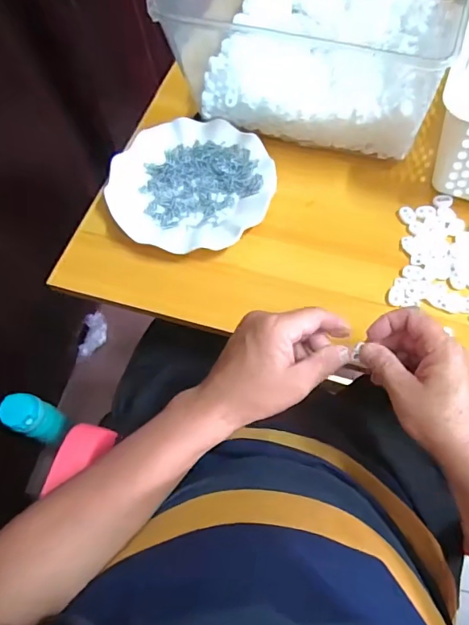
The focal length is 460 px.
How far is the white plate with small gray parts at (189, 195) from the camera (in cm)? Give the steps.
Endpoints: (104, 186), (277, 186)
True size: about 20.0 cm
Size in pixels = 277 - 104 = 173 px
Depth = focal length * true size / size in pixels = 460 * 20.0 / 173 = 53.2 cm
